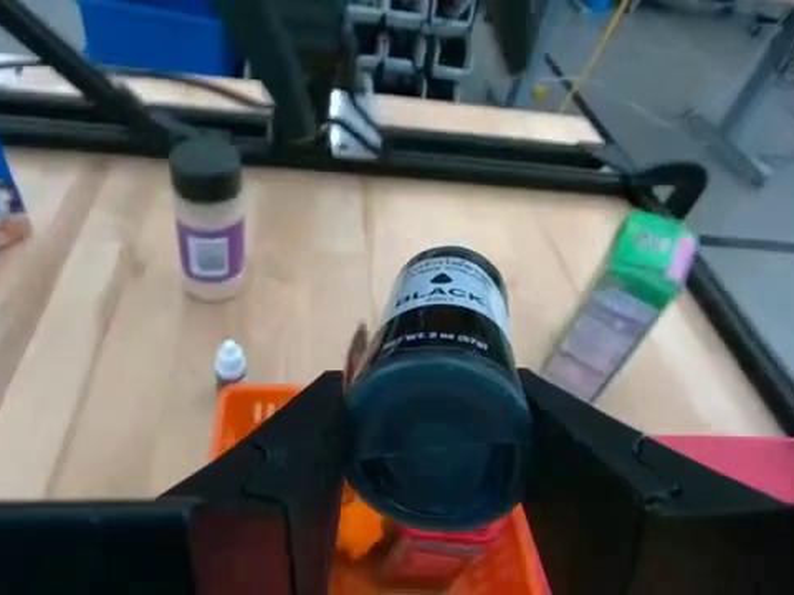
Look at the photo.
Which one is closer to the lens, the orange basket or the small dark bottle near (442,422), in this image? The small dark bottle
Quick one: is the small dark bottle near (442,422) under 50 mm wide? Yep
